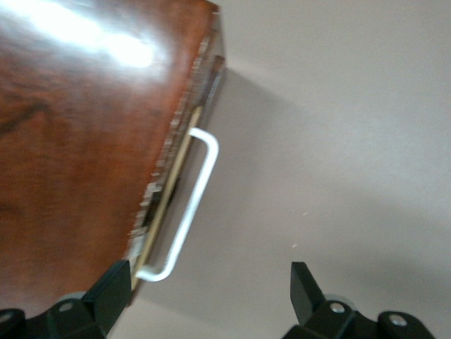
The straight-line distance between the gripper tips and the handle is 15.3 centimeters.
